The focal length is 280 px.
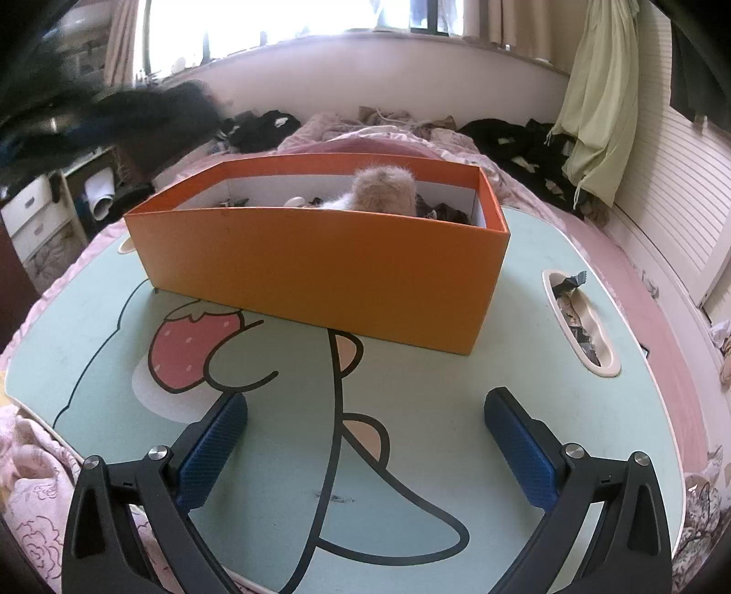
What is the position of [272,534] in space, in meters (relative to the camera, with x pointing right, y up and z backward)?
(-0.036, -0.088, -0.078)

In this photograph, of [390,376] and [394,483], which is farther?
[390,376]

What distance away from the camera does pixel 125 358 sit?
0.487 feet

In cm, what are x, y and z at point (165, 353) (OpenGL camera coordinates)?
(-13.1, -3.1, -15.0)

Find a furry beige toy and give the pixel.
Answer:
(384, 188)

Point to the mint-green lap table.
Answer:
[457,379]

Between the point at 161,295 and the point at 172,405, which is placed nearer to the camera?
the point at 172,405

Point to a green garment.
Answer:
(598, 101)

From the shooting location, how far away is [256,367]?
0.14 m

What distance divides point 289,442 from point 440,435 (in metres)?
0.07

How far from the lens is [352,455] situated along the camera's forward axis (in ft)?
0.34

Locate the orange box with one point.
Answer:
(328, 270)

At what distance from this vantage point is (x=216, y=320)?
17.5 cm

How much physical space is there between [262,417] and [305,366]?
1.39 inches

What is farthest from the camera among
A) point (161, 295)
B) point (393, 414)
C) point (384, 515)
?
point (161, 295)

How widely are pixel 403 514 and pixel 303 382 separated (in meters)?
0.08

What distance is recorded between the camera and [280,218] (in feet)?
0.40

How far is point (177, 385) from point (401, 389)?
0.412ft

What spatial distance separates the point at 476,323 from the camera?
135 millimetres

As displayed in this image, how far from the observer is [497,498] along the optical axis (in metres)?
0.09

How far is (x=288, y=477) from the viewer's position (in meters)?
0.10
